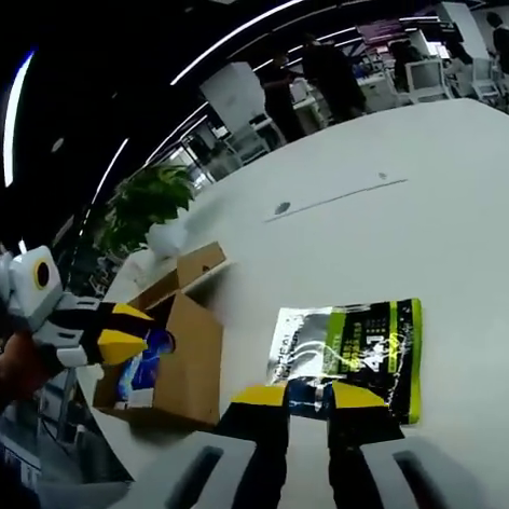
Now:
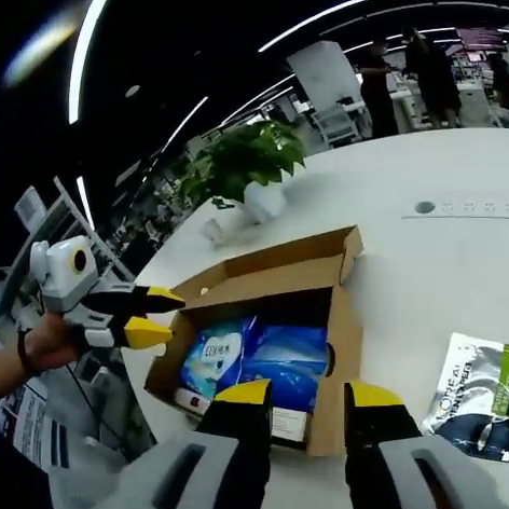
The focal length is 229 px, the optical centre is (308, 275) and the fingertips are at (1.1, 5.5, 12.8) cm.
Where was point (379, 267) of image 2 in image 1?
[238, 271]
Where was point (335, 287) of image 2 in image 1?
[177, 295]
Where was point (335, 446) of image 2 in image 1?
[189, 413]
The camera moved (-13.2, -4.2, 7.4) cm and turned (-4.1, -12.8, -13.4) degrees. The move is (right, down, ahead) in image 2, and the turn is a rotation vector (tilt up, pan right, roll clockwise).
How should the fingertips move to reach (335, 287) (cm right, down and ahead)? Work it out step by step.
Same point in image 1: (177, 295)
Lens distortion: too large to triangulate
Estimated depth ≈ 21.5 cm
Right of the camera = (x − centre x) × depth ÷ focal length = (335 − 308) × 21.5 ÷ 229 = 2.5 cm
Down from the camera = (y − centre y) × depth ÷ focal length = (287 − 275) × 21.5 ÷ 229 = 1.1 cm
Offset = (right, down, depth) − fingertips = (2.5, 1.1, 21.5) − (1.1, 5.5, 12.8) = (1.4, -4.4, 8.7) cm
Between the fingers? no
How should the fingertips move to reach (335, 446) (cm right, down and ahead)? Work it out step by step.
Same point in image 1: (189, 413)
Lens distortion: too large to triangulate
Estimated depth ≈ 14.5 cm
Right of the camera ≈ 2.2 cm
Down from the camera ≈ 13.8 cm
Offset = (right, down, depth) − fingertips = (2.2, 13.8, 14.5) − (1.1, 5.5, 12.8) = (1.1, 8.3, 1.7) cm
Between the fingers? no
